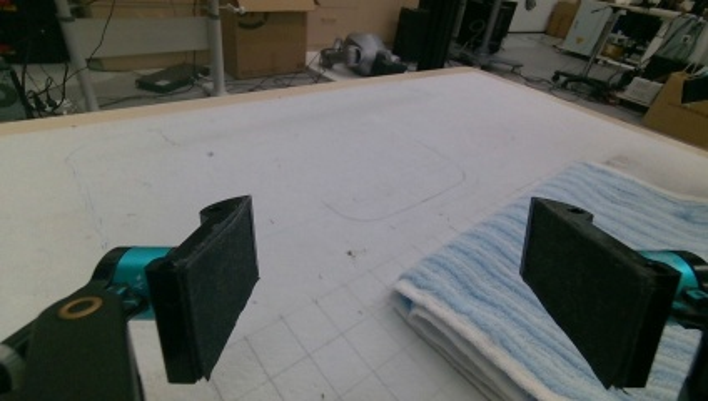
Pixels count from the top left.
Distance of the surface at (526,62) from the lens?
359.0 cm
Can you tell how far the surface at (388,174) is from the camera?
31.2 cm
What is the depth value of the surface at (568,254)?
8.2 cm
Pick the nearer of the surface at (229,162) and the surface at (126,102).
The surface at (229,162)
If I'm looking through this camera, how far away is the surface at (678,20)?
280.1 cm
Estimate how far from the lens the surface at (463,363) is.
16.9 cm
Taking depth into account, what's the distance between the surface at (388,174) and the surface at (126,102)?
194.1 cm
